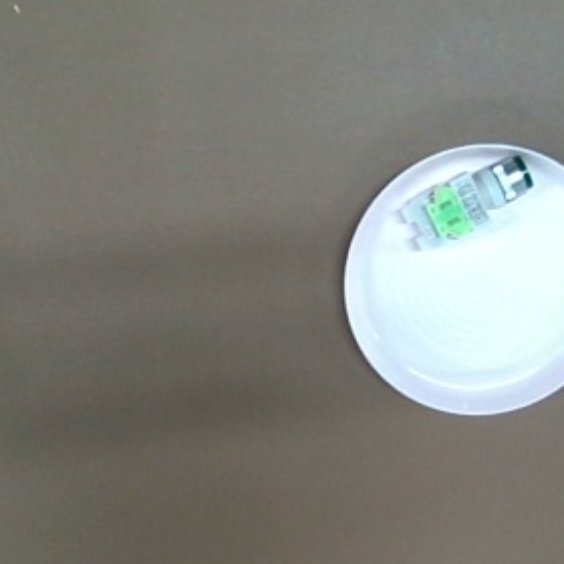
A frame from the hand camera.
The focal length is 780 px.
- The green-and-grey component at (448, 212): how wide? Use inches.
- 1.4 inches.
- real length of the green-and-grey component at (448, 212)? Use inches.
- 3.1 inches.
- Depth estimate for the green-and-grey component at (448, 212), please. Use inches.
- 19.6 inches.
